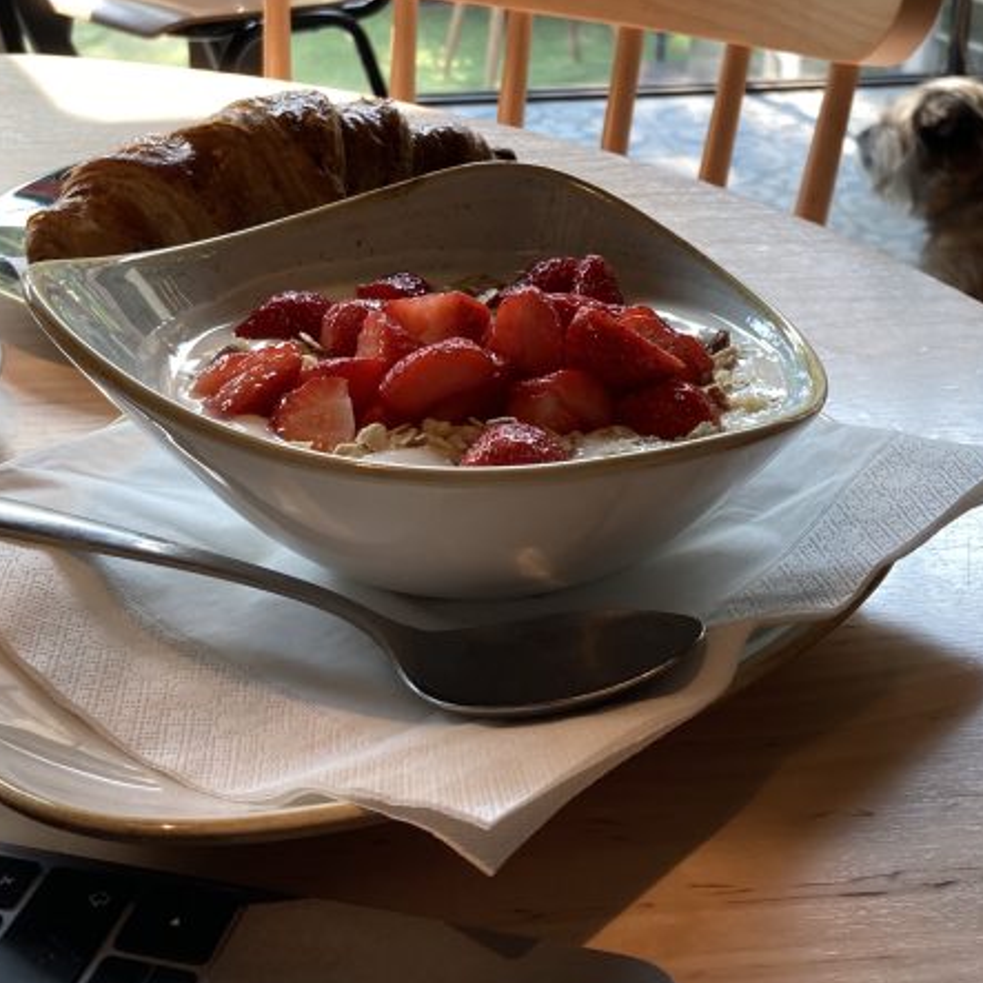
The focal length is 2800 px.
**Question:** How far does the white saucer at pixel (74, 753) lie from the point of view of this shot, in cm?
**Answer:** Around 47.6cm.

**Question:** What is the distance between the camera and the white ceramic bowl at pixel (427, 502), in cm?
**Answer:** I'd say 48.2cm.

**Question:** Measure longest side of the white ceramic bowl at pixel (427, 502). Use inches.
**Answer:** It measures roughly 5.6in.

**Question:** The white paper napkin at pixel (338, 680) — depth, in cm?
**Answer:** Its depth is about 49.4cm.

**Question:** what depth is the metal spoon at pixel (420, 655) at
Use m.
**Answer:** Depth: 0.485m.

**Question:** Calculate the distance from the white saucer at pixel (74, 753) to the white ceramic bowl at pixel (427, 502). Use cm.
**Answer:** Around 7.4cm.

